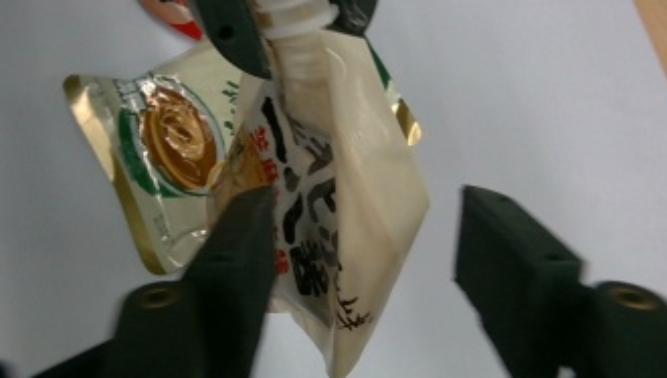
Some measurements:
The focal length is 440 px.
What's the camera's distance to the pouch @ (x=348, y=223)?
A) 0.130 m B) 0.078 m
Answer: B
How far away does the point at (x=651, y=249) sit from the point where this was shot?
A) 0.224 m B) 0.314 m
Answer: B
camera to the point at (x=45, y=116) distance pls
A) 0.154 m B) 0.244 m
Answer: B
How far apart are the pouch @ (x=348, y=223) and the point at (x=433, y=225) in real space, point to point?
A) 0.058 m B) 0.407 m C) 0.111 m D) 0.212 m
Answer: D
How much distance separates the camera from the point at (x=451, y=267)?
A) 0.277 m B) 0.150 m
Answer: A
Check whether the distance from the camera to the point at (x=647, y=91) exceeds 0.2 m.
A) Yes B) No
Answer: A
